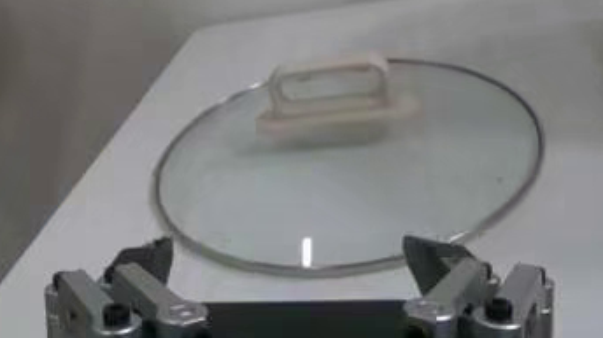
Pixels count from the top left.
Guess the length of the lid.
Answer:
0.273 m.
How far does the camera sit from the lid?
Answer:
0.410 m.
